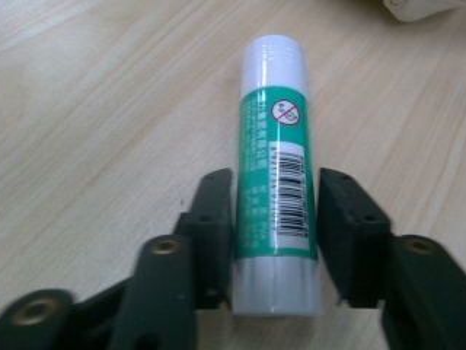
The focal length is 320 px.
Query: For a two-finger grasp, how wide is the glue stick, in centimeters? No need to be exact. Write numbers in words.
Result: Two centimetres.
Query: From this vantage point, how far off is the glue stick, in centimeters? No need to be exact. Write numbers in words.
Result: Eight centimetres.
